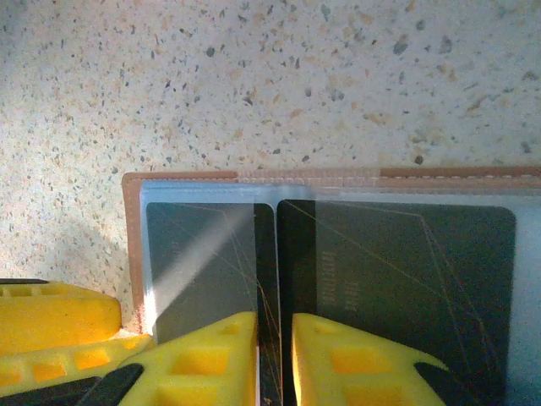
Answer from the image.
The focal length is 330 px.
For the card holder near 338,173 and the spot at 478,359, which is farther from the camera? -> the card holder near 338,173
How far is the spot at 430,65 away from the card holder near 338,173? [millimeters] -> 33 mm
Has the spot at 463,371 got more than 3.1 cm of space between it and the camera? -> yes
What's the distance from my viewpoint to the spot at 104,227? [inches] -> 6.1 in
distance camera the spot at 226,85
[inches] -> 4.3 in
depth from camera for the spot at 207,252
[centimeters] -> 10.8 cm
